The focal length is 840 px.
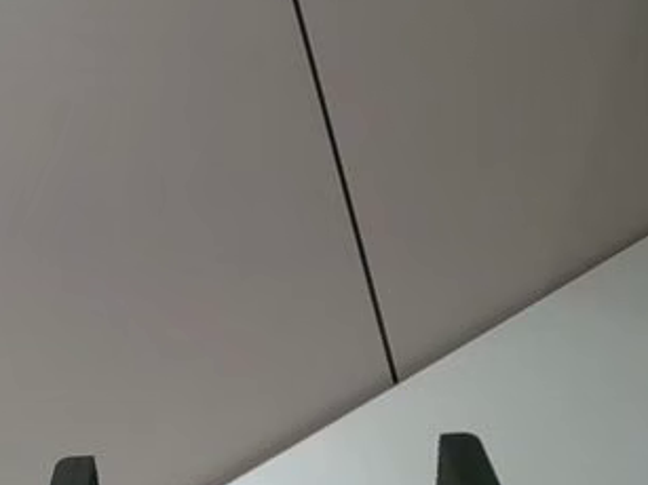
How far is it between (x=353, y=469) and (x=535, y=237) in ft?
0.824

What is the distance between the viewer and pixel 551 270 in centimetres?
71.0

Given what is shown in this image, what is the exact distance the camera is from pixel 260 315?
1.851 ft

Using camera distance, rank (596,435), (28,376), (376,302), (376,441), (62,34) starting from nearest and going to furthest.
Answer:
(62,34)
(28,376)
(596,435)
(376,441)
(376,302)

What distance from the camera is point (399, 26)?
579mm

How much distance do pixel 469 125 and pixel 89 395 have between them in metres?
0.334

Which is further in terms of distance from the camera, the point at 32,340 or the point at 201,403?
the point at 201,403

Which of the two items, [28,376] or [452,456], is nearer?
[452,456]

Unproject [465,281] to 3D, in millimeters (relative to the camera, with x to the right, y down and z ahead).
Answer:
(107, 29, 659)

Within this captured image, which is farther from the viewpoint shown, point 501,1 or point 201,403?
point 501,1

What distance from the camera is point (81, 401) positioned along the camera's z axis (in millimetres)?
505

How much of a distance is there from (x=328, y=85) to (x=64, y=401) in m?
0.265

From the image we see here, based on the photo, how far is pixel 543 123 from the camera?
669mm

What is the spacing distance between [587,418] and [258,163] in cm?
26.4

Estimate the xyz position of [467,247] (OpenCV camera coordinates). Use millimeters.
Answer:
(108, 3, 653)

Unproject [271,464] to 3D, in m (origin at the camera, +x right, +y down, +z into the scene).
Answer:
(-0.037, 0.153, 0.582)

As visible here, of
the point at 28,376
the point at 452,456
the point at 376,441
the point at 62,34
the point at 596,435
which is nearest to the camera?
the point at 452,456

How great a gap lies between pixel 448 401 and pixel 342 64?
24.6cm

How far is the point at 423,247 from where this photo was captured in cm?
63.0

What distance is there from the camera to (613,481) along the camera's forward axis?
50.0 cm

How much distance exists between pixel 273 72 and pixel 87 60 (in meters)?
0.124

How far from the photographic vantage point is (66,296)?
1.598ft

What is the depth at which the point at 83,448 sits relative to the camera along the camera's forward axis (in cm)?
51.2
